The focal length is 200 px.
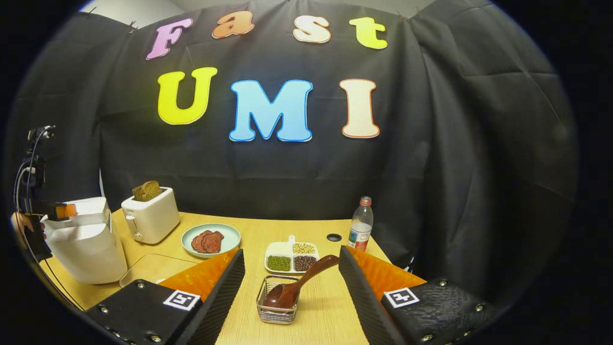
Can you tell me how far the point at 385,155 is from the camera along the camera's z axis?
82.5cm

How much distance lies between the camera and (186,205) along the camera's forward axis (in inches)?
30.78

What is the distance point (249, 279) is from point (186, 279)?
0.414 m

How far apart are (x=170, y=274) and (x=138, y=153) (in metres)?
0.723

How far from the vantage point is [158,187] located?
1.810 ft

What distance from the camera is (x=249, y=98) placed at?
0.737 m

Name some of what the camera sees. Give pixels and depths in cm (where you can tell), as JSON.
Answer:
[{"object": "chopstick holder", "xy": [279, 317]}, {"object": "wooden spoon", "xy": [298, 283], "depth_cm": 28.9}, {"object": "water bottle", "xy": [360, 224]}]

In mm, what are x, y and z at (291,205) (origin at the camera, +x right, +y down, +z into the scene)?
(-61, 162, 830)

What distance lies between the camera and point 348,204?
85.1 cm

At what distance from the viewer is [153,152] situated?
2.344 ft

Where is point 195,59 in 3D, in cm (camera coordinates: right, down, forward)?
(-51.3, -61.2, 66.5)

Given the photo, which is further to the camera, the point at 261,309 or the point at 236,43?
the point at 236,43

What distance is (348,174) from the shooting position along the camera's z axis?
0.827m

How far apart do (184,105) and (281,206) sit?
0.681m

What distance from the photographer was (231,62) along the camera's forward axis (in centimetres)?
69.6

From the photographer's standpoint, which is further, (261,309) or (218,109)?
(218,109)

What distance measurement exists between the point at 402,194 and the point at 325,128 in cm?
46.7
